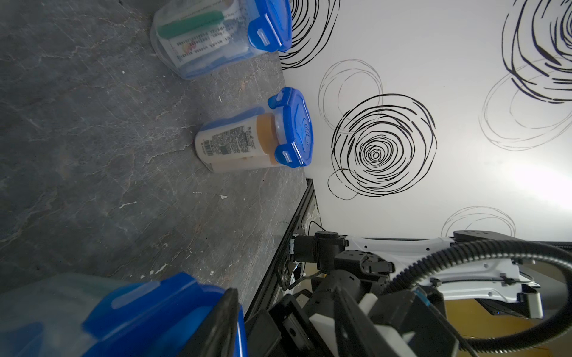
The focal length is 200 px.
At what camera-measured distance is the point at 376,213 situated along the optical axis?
0.744m

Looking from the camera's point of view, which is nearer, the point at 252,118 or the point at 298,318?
the point at 298,318

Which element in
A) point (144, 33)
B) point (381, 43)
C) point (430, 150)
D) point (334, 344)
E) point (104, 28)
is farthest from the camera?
point (430, 150)

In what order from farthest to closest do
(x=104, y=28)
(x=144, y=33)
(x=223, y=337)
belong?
(x=144, y=33) → (x=104, y=28) → (x=223, y=337)

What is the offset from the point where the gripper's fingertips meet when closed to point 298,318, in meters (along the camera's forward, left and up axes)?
(0.061, -0.011, -0.051)

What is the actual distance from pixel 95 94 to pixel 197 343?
217 millimetres

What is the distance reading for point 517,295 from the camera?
0.263 meters

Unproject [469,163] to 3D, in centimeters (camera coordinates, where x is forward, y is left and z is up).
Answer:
(58.9, -54.8, 4.9)

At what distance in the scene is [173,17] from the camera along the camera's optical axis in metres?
0.209

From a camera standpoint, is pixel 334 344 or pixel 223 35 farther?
pixel 223 35

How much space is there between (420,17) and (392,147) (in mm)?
314

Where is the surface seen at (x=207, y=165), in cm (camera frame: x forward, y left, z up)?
(28.5, 10.8, 2.0)

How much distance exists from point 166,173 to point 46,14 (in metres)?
0.144

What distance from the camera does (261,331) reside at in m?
0.132

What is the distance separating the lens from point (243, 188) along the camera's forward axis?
36.7 centimetres

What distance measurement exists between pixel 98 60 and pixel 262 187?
0.299 m

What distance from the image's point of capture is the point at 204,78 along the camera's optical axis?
0.990ft

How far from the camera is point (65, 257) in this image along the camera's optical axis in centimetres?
15.1

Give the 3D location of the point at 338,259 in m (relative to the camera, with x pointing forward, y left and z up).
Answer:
(0.274, -0.075, -0.101)

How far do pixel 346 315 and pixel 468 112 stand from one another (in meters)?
0.707

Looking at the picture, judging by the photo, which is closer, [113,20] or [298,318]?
[298,318]

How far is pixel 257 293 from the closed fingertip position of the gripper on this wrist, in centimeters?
32.9

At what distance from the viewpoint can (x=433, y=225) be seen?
0.697m

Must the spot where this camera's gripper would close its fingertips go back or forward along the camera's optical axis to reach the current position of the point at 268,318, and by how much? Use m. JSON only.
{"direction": "forward", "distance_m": 0.043}

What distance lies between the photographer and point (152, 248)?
0.690 ft

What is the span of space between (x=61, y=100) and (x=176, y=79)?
0.401 feet

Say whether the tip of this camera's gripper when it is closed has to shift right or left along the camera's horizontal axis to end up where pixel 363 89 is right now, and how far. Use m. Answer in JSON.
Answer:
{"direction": "right", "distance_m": 0.237}
